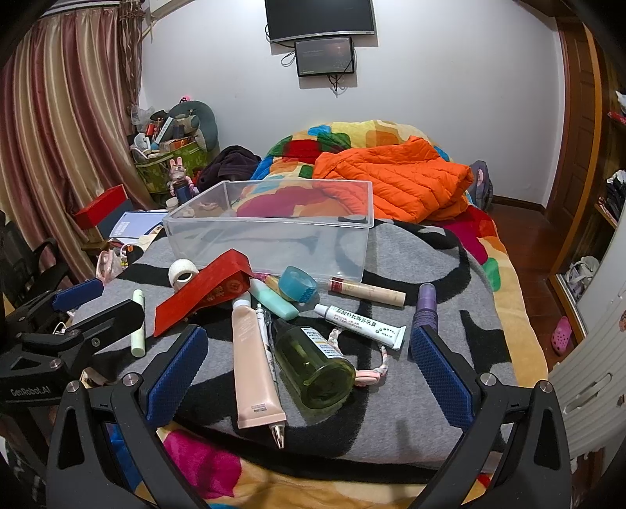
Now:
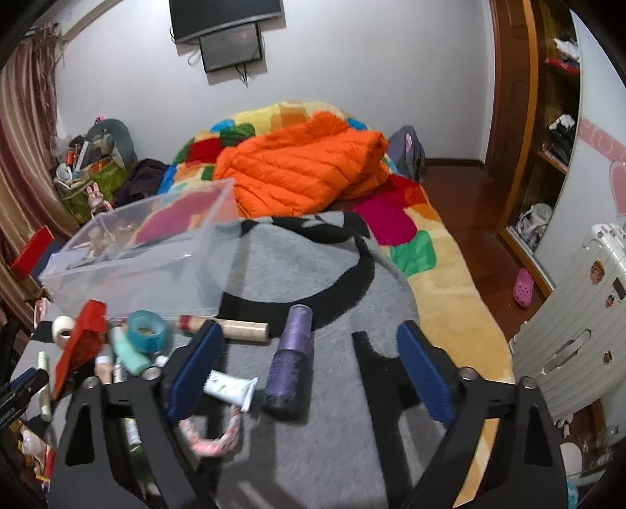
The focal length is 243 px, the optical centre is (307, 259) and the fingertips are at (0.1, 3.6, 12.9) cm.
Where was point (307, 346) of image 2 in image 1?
[437, 311]
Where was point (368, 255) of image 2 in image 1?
[466, 262]
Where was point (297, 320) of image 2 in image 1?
[429, 292]
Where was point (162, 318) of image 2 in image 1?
[311, 277]
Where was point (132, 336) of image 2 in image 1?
[289, 286]
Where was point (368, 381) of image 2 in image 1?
[471, 343]
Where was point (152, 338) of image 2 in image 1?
[310, 289]
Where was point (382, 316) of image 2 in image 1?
[478, 303]
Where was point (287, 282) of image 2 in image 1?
[411, 269]
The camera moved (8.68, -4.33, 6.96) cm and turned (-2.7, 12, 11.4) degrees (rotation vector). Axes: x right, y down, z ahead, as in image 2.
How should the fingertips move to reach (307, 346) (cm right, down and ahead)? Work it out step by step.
Same point in image 1: (437, 311)
Lens distortion: too large to triangulate
Estimated depth ≈ 16.4 cm
Right of the camera ≈ 0.0 cm
Down from the camera ≈ 6.1 cm
Offset = (right, down, depth) - fingertips = (0.0, 6.1, 16.4) - (0.1, 3.6, 12.9) = (-0.1, 2.5, 3.5) cm
Would closing now pinch that exact spot? no
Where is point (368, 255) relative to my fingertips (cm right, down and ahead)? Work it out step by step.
Same point in image 1: (466, 262)
Lens distortion: too large to triangulate
Estimated depth ≈ 24.3 cm
Right of the camera = (x - centre x) * depth / focal length = (368 - 307) * 24.3 / 243 = 6.1 cm
Down from the camera = (y - centre y) * depth / focal length = (255 - 259) * 24.3 / 243 = -0.4 cm
Offset = (right, down, depth) - fingertips = (6.1, -0.4, 24.3) - (0.1, 3.6, 12.9) = (6.0, -4.0, 11.4) cm
Would closing now pinch that exact spot? no
